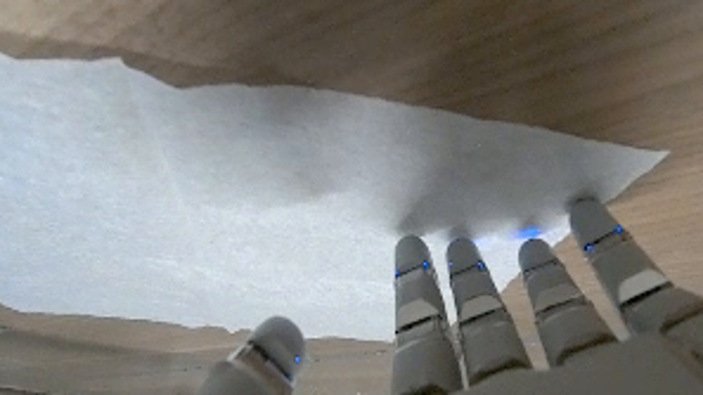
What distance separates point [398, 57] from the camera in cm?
11.7
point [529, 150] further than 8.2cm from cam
Yes.
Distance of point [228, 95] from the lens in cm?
13.5
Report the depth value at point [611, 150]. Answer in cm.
14.2
